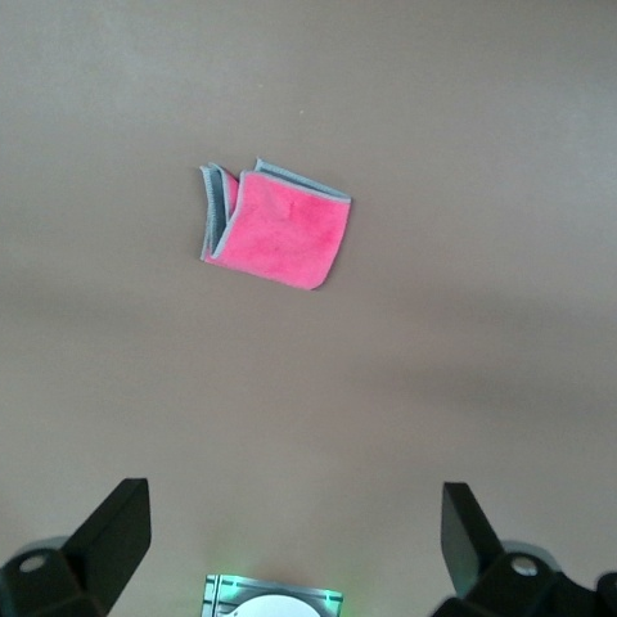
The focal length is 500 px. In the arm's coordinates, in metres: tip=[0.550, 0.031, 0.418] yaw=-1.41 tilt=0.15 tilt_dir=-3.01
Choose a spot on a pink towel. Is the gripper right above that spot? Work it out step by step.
Pink towel: pixel (277, 224)
Where the gripper would land: (321, 267)
Error right in the image ≈ -0.048 m
Error up in the image ≈ 0.049 m
Image right, in the arm's axes = (cos(yaw), sin(yaw)) = (cos(-1.41), sin(-1.41)) = (0.160, -0.987)
Image up, in the arm's axes = (-sin(yaw), cos(yaw)) = (0.987, 0.160)
Move = error right * image right + error up * image up = -0.048 * (0.160, -0.987) + 0.049 * (0.987, 0.160) = (0.041, 0.055) m
Goal = tip + move = (0.550, 0.031) + (0.041, 0.055) = (0.591, 0.086) m
Length of the move = sqrt(0.041^2 + 0.055^2) = 0.069 m
Lined up (within 0.02 m)? 0.069 >= 0.02, so no
